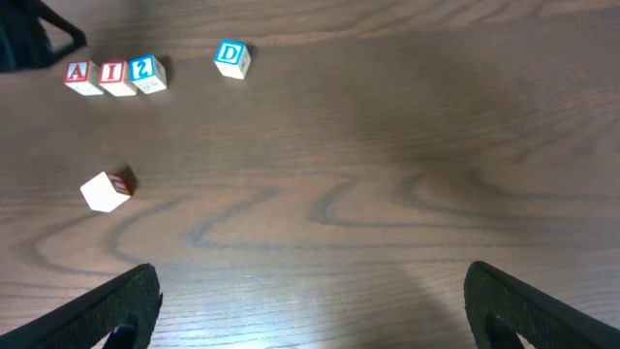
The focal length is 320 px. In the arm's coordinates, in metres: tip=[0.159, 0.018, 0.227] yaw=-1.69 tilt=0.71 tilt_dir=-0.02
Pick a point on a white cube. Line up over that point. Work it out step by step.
White cube: at (104, 189)
Spot straight below the gripper: (326, 269)
Error right in the picture ≈ -0.237 m
Error up in the picture ≈ 0.079 m
Picture right, in the arm's axes = (cos(yaw), sin(yaw)) = (cos(-1.69), sin(-1.69)) = (-0.119, -0.993)
Picture up, in the arm's axes = (-sin(yaw), cos(yaw)) = (0.993, -0.119)
Move = error right * picture right + error up * picture up = -0.237 * (-0.119, -0.993) + 0.079 * (0.993, -0.119) = (0.107, 0.226) m
Target = tip + move = (0.159, 0.018) + (0.107, 0.226) = (0.266, 0.244) m
Distance to move = sqrt(0.107^2 + 0.226^2) = 0.250 m
Lined up before the move (within 0.02 m)? 0.250 >= 0.02, so no
